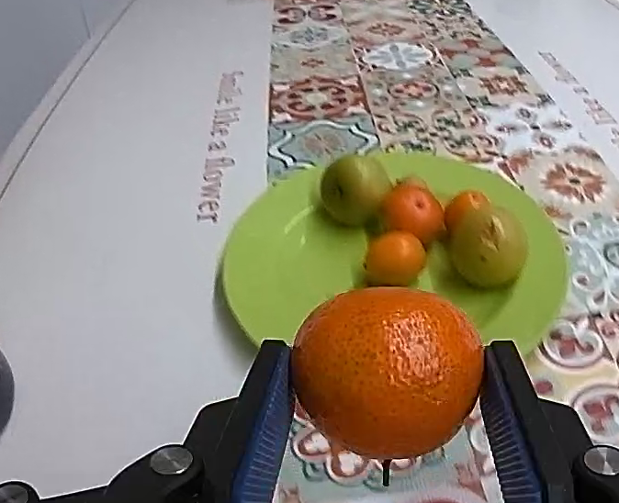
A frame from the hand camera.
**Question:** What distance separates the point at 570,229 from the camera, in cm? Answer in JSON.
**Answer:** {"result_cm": 37.9}

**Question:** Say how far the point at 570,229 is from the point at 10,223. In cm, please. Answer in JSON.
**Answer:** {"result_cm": 45.9}

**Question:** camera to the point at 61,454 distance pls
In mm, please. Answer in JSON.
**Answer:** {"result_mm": 284}

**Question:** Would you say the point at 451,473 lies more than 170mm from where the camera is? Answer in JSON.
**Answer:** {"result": true}

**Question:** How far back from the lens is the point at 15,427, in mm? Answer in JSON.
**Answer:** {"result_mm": 297}

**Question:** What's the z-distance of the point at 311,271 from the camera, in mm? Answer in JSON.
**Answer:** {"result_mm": 367}

